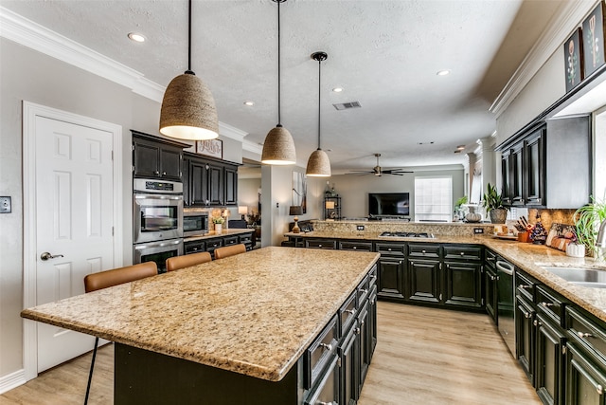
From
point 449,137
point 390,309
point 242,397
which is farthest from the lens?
point 449,137

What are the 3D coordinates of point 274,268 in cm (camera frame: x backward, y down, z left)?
(-208, 47, 20)

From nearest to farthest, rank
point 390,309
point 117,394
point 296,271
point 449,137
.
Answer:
1. point 117,394
2. point 296,271
3. point 390,309
4. point 449,137

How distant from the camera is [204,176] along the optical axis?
457cm

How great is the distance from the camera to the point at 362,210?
1177 centimetres

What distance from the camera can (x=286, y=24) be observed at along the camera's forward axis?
224cm

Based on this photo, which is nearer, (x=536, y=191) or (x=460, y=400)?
(x=460, y=400)

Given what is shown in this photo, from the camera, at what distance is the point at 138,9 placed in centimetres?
208

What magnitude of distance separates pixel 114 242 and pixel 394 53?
3276 millimetres

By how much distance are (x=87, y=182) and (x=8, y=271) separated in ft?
2.98

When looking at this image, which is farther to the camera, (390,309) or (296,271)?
(390,309)

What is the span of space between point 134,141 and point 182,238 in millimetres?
1278

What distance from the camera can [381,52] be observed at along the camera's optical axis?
267 centimetres

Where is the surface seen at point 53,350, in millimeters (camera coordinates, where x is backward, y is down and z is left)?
(-2520, 1261, 2130)

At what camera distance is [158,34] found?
2.40 m

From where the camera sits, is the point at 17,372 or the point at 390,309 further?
the point at 390,309

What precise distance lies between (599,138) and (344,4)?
7.51ft

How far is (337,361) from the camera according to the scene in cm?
146

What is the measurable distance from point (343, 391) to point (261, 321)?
79cm

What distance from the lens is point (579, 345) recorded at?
59.3 inches

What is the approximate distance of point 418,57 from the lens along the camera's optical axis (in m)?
2.75

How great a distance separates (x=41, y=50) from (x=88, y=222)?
1483 millimetres

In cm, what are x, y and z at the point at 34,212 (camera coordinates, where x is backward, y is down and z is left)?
(-237, 8, 215)
